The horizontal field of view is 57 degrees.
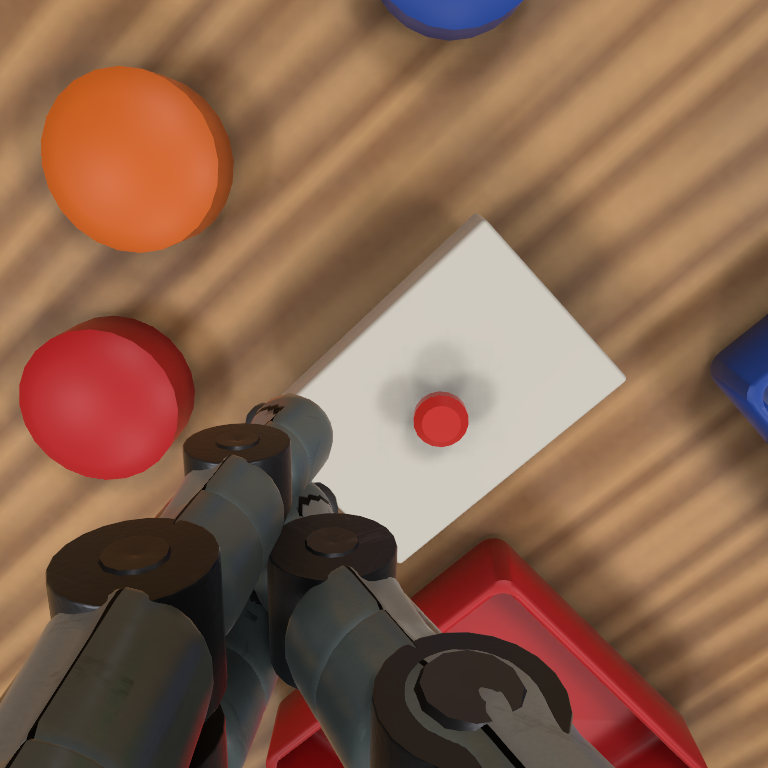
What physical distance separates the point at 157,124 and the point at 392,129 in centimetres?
10.0

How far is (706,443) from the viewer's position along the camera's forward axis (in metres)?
0.357

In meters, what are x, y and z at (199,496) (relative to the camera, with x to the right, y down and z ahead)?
(-0.023, 0.014, 0.089)

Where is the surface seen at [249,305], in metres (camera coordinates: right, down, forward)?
(-0.064, -0.038, 0.341)

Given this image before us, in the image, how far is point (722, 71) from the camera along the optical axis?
305mm

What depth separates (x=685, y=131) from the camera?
0.312 m

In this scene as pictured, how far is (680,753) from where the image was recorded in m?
0.362

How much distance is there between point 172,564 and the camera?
2.93 inches

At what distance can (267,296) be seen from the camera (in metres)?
0.340

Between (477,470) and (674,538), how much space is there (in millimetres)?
138

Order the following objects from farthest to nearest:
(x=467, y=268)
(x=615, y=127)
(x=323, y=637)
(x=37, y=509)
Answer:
1. (x=37, y=509)
2. (x=615, y=127)
3. (x=467, y=268)
4. (x=323, y=637)

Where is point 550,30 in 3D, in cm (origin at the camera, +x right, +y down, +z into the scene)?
(7.0, -15.0, 30.1)

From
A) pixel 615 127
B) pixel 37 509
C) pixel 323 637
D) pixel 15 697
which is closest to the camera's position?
pixel 15 697

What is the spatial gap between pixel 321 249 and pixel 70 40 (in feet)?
0.454

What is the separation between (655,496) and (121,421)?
0.266m

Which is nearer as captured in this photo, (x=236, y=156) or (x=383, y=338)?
(x=383, y=338)

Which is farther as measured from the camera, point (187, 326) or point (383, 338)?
point (187, 326)

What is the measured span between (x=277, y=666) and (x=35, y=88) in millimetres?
306

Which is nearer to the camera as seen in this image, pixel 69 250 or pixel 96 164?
pixel 96 164

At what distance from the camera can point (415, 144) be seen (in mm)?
317

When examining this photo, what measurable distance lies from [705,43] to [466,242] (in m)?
0.139

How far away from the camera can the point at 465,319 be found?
0.943ft

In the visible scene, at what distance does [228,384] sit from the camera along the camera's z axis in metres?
0.354
